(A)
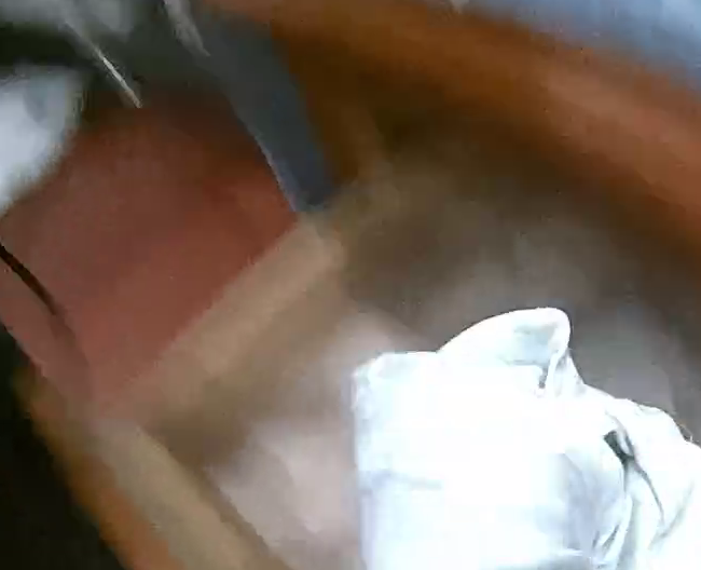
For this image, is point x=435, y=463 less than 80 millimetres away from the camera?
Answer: no
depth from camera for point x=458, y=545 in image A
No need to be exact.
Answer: The camera sees point x=458, y=545 in image A at a depth of 92 millimetres.
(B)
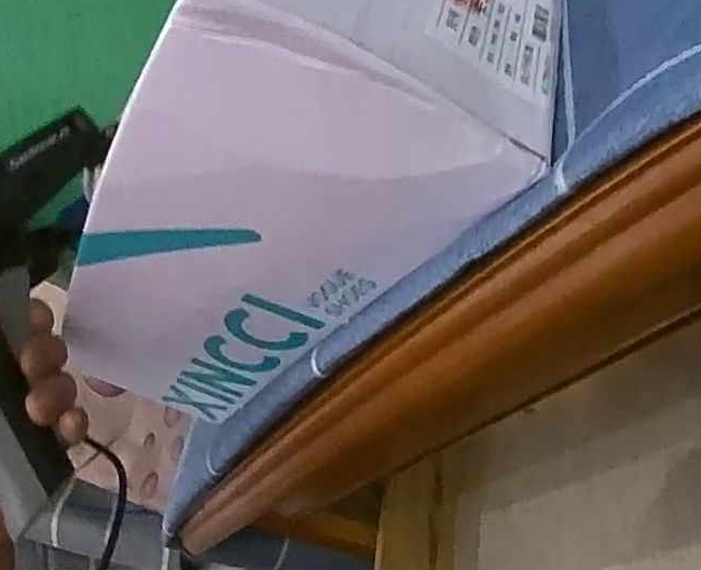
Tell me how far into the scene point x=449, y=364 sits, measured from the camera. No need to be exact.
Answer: The distance from the camera to point x=449, y=364 is 219 millimetres.
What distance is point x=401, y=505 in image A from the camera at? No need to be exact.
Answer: Looking through the camera, point x=401, y=505 in image A is about 99 millimetres away.
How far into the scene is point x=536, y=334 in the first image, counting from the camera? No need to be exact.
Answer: Relative to the camera, point x=536, y=334 in the first image sits at a depth of 118 millimetres.
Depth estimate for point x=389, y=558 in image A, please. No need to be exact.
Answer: From where the picture was taken, point x=389, y=558 in image A is about 96 millimetres away.
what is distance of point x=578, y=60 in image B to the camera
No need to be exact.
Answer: Point x=578, y=60 in image B is at a depth of 207 millimetres.
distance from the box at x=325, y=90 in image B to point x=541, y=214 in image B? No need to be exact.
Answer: The distance separating the box at x=325, y=90 in image B and point x=541, y=214 in image B is roughly 69 millimetres.
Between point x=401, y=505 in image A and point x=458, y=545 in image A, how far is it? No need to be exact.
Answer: Between point x=458, y=545 in image A and point x=401, y=505 in image A, the distance is 11 millimetres.
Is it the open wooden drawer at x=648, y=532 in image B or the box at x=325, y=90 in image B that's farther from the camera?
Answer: As for the open wooden drawer at x=648, y=532 in image B and the box at x=325, y=90 in image B, the farther away is the open wooden drawer.
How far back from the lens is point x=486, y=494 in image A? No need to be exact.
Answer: The photo places point x=486, y=494 in image A at a depth of 94 millimetres.
